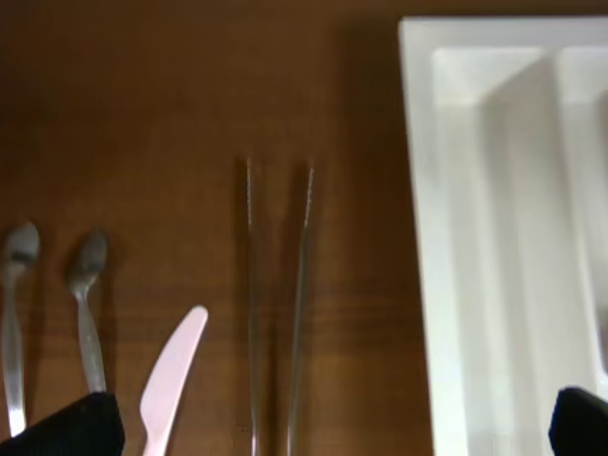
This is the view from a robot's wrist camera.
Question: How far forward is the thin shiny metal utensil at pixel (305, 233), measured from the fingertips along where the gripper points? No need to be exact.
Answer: Roughly 0.20 metres.

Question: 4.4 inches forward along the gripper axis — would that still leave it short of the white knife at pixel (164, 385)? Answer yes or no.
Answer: yes

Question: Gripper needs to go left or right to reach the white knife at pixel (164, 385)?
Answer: left

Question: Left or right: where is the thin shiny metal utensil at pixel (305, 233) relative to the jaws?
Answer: Pretty sure it's left.

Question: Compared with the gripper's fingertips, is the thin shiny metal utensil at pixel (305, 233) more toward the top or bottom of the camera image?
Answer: The thin shiny metal utensil at pixel (305, 233) is nearer the top of the camera image than the gripper's fingertips.

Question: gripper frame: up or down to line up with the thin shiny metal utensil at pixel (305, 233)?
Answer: It's down in the gripper's frame.

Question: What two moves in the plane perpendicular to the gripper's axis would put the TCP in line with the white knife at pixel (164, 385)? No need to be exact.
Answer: Go 0.11 metres to the left and 0.12 metres down.

